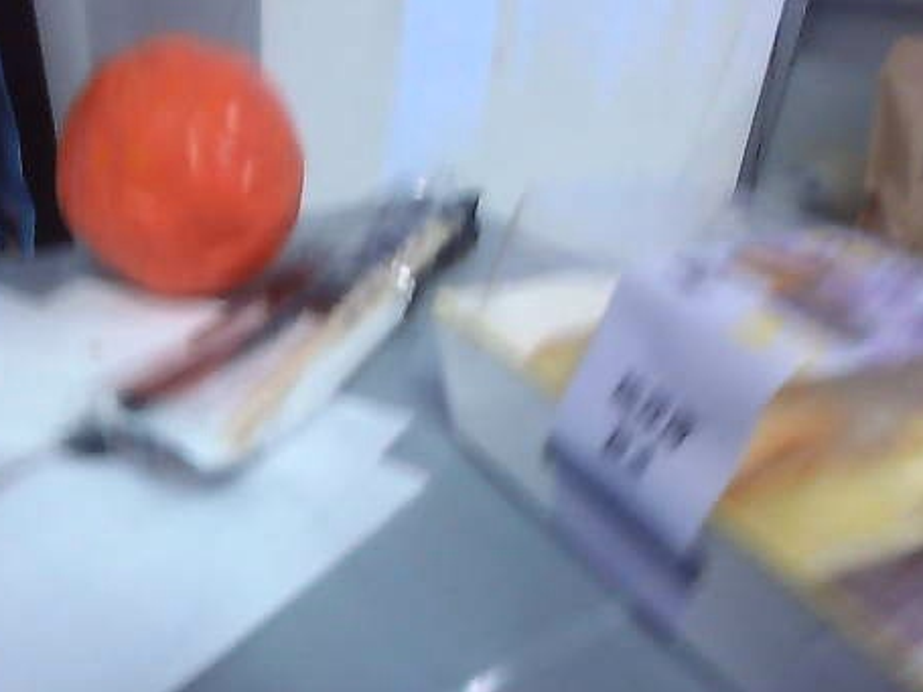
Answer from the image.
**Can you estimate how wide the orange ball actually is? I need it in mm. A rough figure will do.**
Just about 74 millimetres.

